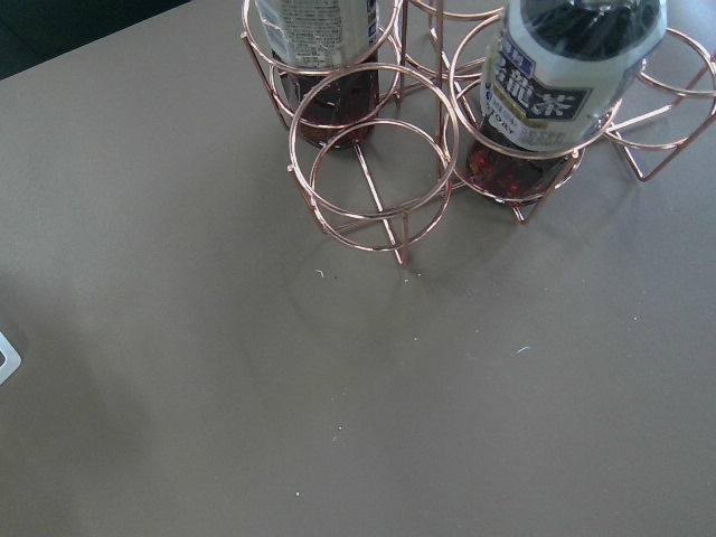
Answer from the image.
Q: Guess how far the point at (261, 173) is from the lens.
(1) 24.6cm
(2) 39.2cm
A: (2)
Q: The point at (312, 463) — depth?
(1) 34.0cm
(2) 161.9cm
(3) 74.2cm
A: (1)
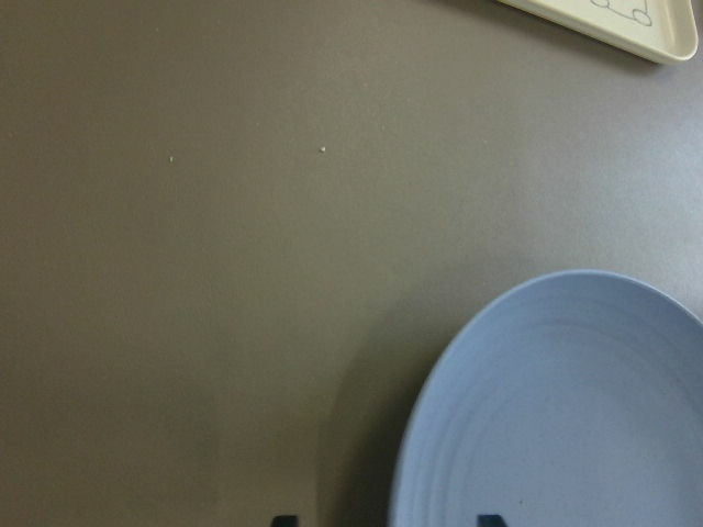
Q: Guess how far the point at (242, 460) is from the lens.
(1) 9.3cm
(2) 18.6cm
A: (2)
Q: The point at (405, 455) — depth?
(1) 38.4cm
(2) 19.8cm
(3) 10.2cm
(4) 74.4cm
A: (2)
